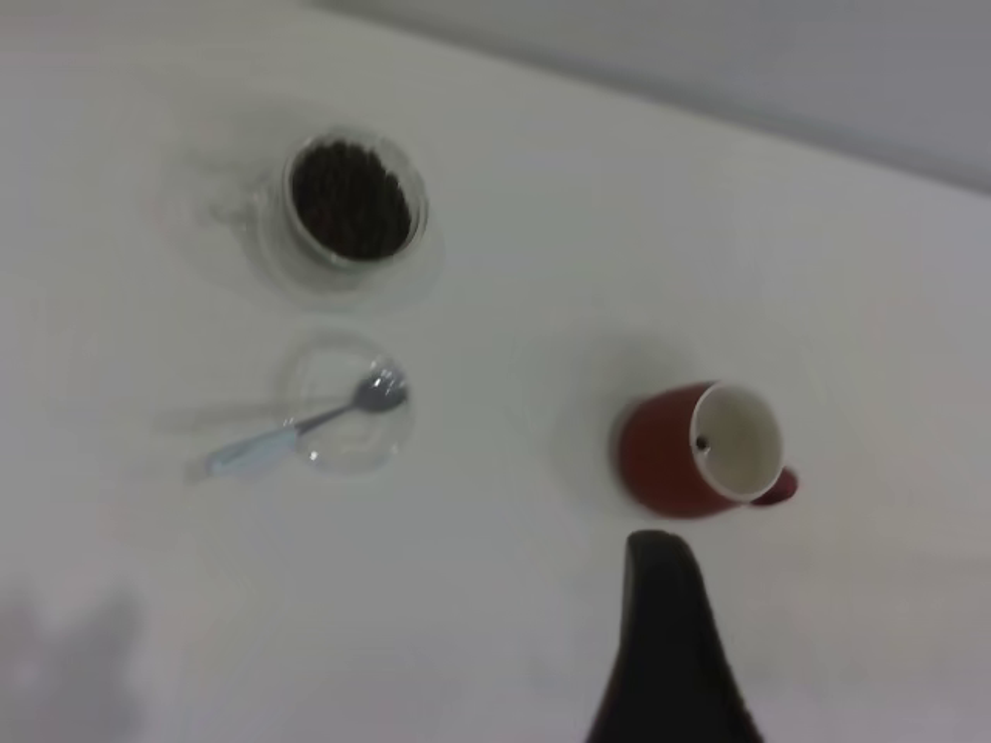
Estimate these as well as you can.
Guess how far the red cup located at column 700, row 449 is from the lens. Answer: 66.4 centimetres
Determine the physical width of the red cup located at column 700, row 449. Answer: 11.2 centimetres
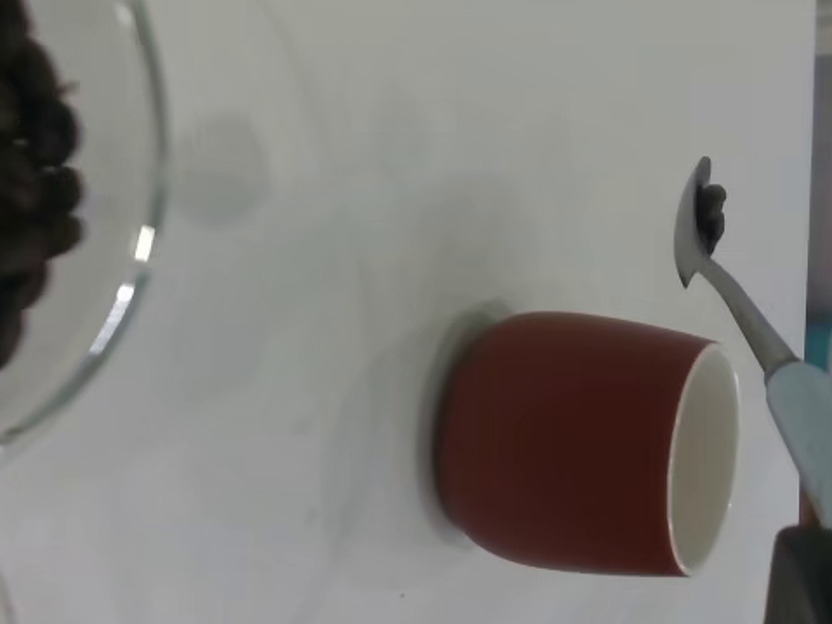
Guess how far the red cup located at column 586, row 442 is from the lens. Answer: 33.8 centimetres
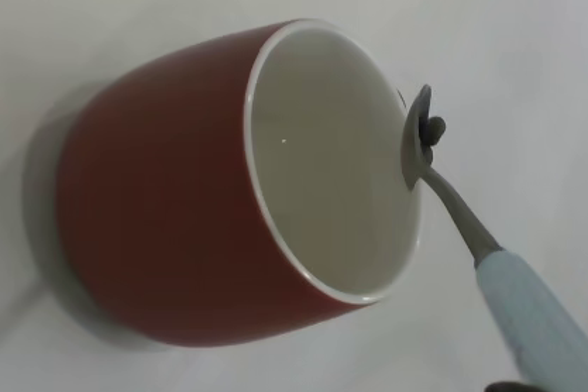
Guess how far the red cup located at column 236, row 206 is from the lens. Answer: 21.7 centimetres
